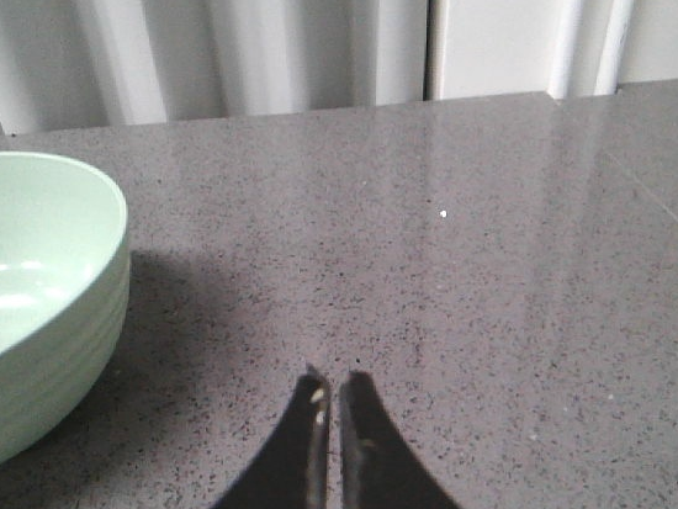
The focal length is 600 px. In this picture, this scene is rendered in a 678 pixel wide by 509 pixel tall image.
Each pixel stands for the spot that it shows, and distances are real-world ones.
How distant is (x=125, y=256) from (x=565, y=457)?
0.22 metres

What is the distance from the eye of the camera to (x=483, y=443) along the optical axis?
0.29 meters

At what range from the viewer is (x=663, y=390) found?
1.030 ft

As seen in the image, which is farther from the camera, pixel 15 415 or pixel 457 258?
pixel 457 258

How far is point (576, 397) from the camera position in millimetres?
312

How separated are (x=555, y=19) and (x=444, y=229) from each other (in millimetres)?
295

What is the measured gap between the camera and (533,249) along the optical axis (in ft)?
1.37

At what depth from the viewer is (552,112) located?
602 mm

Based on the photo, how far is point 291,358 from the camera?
34.4 cm

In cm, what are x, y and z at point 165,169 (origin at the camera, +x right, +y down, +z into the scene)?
(-15.5, -7.6, 53.9)

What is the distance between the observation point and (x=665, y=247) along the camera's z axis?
413 millimetres

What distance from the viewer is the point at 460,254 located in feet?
1.37

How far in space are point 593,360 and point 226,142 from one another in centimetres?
38.8

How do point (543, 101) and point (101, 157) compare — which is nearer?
point (101, 157)

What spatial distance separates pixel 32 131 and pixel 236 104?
8.20 inches

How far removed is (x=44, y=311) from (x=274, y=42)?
1.175ft

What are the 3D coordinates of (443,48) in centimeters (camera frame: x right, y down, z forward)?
(10.5, -20.7, 61.0)

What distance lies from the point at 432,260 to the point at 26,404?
0.26 meters

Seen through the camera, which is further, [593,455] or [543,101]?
[543,101]

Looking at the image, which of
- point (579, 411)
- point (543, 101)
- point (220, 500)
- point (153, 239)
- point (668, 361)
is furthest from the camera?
point (543, 101)

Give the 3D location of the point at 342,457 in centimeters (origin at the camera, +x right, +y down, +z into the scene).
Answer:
(0.0, 3.2, 9.4)

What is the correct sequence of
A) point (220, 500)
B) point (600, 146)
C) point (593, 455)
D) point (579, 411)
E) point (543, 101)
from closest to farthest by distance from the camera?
point (220, 500) → point (593, 455) → point (579, 411) → point (600, 146) → point (543, 101)

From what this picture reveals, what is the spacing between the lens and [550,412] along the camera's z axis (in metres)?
0.30
